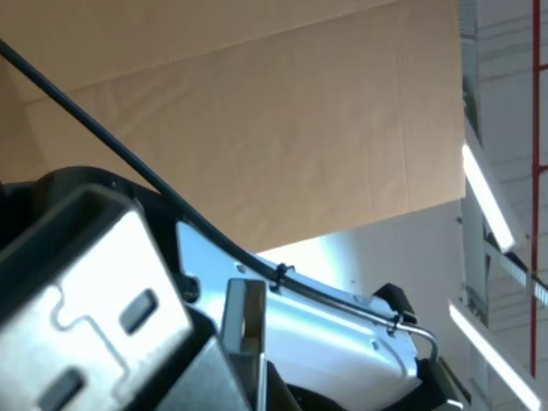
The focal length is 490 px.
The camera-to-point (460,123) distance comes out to 0.97 m.
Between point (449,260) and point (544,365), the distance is 1.05 m.
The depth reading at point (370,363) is 0.29 m.
